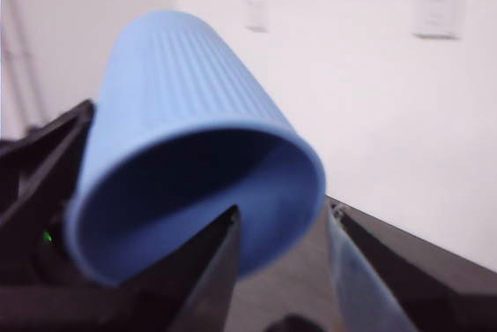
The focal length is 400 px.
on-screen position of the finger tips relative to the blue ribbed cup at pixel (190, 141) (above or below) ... Below
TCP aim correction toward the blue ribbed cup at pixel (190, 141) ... Left: 4.5 cm; up: 0.5 cm
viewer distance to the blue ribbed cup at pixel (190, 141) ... 18.3 cm
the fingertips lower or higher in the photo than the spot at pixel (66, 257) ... Higher
